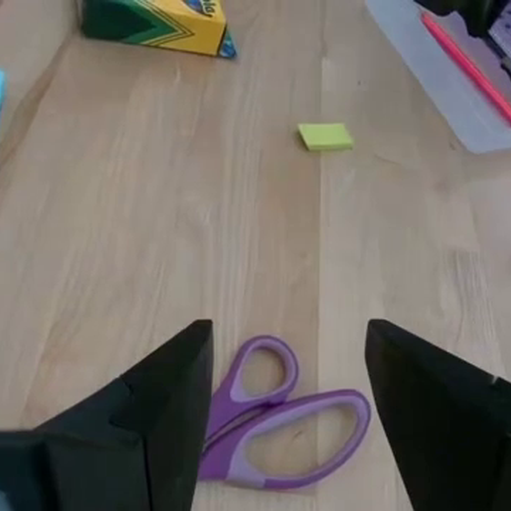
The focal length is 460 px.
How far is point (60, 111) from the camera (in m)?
0.27
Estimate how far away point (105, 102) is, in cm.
29.0
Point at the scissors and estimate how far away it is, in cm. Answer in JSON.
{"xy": [224, 466], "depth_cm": 21.0}
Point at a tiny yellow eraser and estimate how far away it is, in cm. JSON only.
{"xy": [325, 136], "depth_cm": 34.8}
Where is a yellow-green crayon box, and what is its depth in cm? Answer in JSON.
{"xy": [162, 23], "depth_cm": 31.5}
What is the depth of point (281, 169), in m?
0.32
